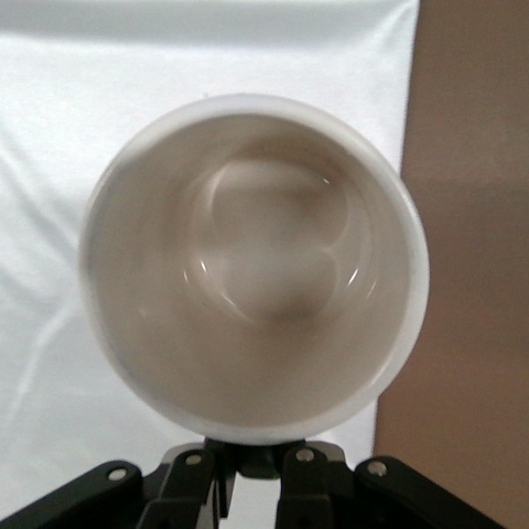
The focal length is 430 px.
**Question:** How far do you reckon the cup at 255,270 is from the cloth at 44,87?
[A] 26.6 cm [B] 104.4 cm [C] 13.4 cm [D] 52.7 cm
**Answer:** [A]

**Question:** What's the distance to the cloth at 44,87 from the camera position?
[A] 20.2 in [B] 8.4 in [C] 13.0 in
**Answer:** [C]

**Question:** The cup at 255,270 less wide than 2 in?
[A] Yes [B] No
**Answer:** [B]

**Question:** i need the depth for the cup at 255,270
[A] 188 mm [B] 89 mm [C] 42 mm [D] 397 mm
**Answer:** [A]

